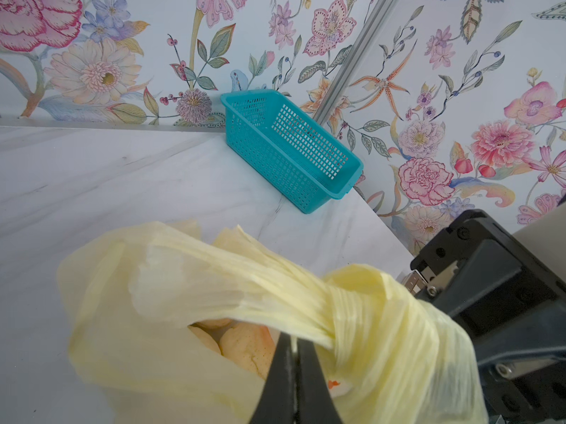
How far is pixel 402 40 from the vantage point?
2.193 feet

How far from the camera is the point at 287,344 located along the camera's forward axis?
0.271 ft

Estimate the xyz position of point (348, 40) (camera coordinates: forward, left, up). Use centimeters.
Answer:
(72.2, -20.8, 50.3)

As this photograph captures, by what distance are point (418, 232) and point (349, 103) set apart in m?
0.469

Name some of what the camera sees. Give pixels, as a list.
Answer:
- plastic bag (188, 286)

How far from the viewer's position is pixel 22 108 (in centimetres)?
41.5

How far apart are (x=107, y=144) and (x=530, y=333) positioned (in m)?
0.569

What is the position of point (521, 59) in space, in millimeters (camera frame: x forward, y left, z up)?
(503, -547, 326)

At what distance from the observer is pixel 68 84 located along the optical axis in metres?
0.427

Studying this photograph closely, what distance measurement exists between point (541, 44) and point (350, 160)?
467 mm

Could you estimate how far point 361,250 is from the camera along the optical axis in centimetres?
59.1

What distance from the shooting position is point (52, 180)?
36.4 cm

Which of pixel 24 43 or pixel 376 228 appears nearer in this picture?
pixel 24 43

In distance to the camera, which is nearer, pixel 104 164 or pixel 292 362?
pixel 292 362

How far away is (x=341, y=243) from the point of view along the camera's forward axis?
571mm

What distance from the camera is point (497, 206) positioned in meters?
0.579

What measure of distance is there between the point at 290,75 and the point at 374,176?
0.404 meters

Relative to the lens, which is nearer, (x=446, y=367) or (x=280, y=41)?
(x=446, y=367)
